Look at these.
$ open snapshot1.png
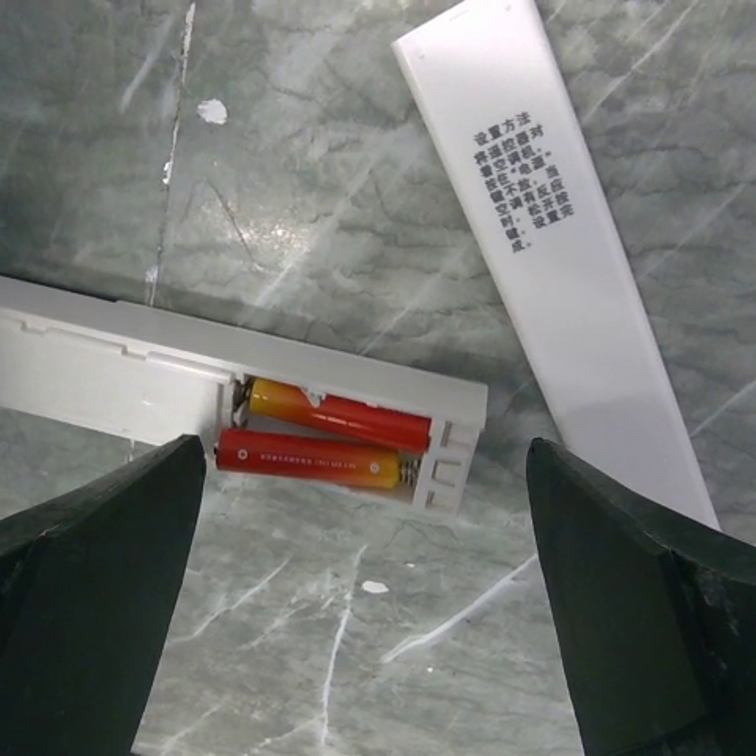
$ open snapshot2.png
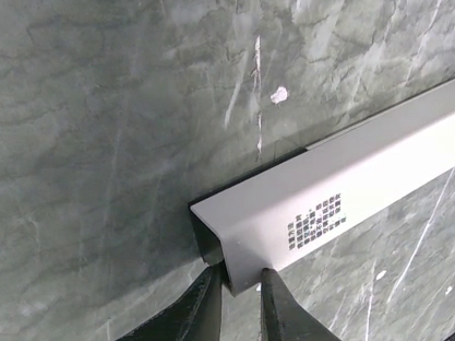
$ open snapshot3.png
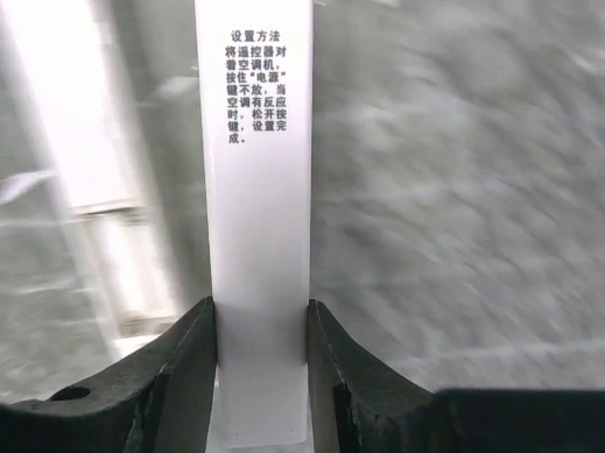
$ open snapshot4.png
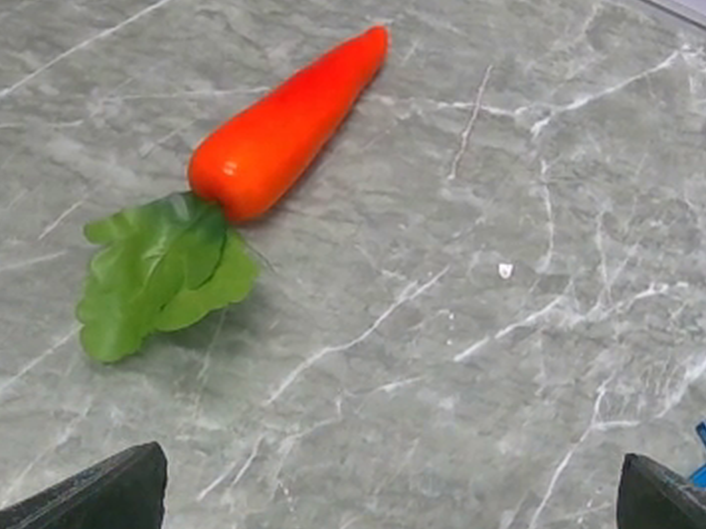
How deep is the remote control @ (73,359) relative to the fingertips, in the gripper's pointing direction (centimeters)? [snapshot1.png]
1.8
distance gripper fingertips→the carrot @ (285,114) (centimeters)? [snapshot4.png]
31.0
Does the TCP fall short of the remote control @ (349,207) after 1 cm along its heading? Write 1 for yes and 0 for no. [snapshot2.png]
1
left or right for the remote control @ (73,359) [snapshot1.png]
left
